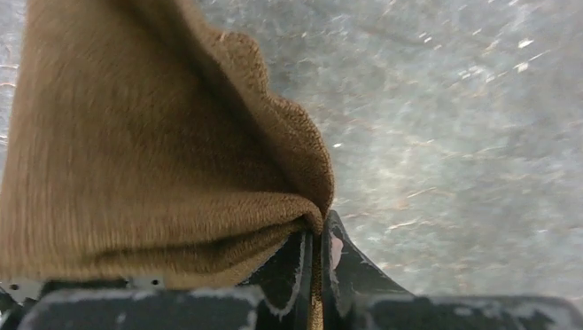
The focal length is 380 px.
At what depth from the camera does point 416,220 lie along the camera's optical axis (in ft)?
1.403

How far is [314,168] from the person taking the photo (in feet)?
0.475

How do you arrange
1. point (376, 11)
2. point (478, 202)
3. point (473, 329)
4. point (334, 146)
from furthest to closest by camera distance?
1. point (478, 202)
2. point (334, 146)
3. point (376, 11)
4. point (473, 329)

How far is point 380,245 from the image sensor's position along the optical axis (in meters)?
0.427

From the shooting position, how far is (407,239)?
1.422ft

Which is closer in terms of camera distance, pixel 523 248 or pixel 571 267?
pixel 523 248

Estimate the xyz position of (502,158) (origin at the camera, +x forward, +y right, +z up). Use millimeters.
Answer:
(426, 246, 8)

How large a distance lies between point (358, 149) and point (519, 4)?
217mm

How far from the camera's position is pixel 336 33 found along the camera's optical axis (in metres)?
0.333

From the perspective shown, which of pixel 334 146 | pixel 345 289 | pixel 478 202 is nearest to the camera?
pixel 345 289

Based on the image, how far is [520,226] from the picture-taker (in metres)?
0.472

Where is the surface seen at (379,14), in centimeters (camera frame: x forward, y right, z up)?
(33.6, 7.9, 13.3)

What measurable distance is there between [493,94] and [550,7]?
0.337 ft

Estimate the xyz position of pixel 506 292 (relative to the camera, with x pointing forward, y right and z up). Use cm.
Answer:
(51.1, 30.3, -18.0)

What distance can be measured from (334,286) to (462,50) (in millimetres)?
358

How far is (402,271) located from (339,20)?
293 millimetres

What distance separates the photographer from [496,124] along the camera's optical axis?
16.04 inches

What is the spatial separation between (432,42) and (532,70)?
5.23 inches

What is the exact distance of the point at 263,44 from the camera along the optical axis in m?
0.324

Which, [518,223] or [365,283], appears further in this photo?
[518,223]

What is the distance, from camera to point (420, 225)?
0.430 metres

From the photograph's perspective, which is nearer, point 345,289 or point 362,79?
point 345,289

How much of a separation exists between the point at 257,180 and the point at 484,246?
16.44 inches
